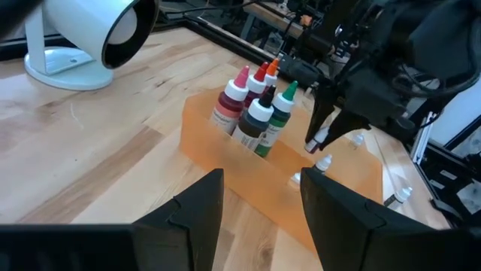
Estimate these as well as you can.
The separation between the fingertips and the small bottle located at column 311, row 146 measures 0.282 metres.
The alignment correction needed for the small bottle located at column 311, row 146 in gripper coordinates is 0.095 metres to the right and 0.085 metres down.
